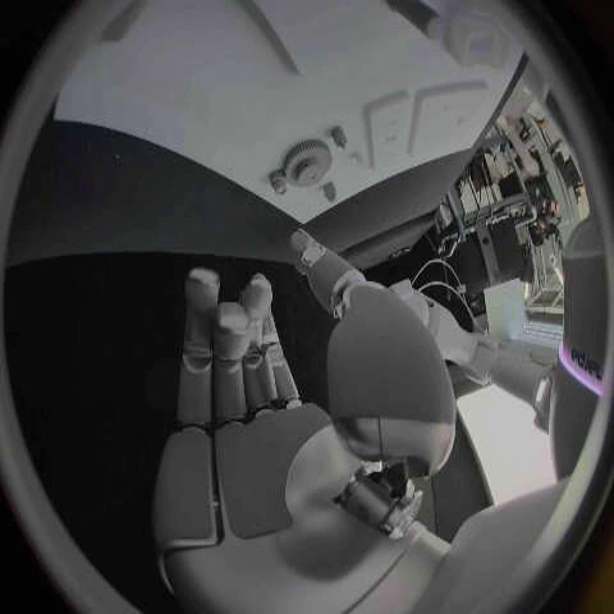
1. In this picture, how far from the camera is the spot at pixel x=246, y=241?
Approximately 0.36 m.
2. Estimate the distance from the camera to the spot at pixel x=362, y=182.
Approximately 0.27 m.
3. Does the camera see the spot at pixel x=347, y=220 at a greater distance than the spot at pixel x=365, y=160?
Yes.
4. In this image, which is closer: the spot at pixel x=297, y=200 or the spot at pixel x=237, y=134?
The spot at pixel x=237, y=134.
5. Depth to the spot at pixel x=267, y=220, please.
Approximately 0.31 m.
